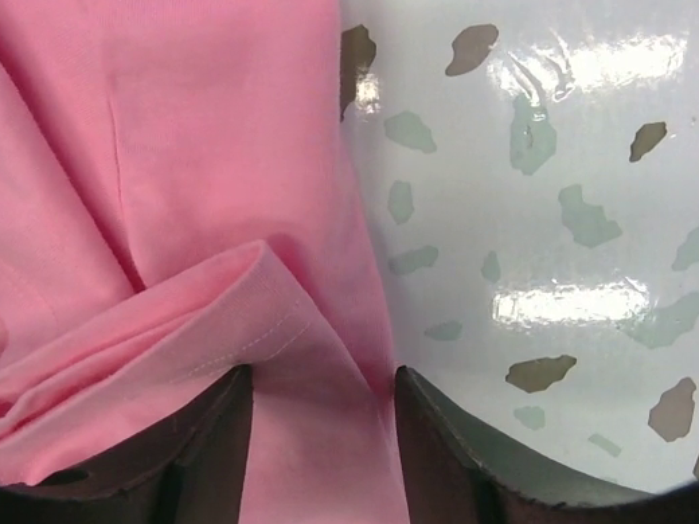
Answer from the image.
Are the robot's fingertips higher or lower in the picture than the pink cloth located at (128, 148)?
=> lower
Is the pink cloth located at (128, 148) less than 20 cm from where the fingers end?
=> yes
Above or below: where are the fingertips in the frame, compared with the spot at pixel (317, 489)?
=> above
